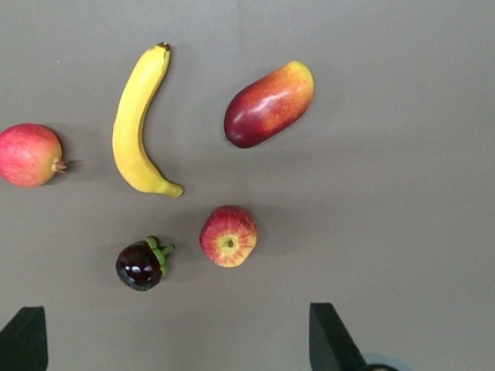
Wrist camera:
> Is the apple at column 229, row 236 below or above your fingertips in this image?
Above
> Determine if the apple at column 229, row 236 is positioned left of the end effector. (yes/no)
No
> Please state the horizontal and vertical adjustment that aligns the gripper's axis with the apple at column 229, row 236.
0.033 meters to the right; 0.077 meters down
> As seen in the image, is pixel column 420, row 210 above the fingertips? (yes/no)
Yes
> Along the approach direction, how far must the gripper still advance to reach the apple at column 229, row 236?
Roughly 0.363 meters
